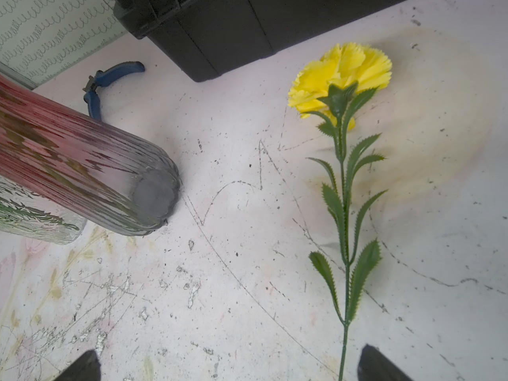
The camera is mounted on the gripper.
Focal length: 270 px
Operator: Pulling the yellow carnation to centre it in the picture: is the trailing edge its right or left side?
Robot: Right
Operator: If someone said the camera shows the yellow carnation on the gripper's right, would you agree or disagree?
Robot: Agree
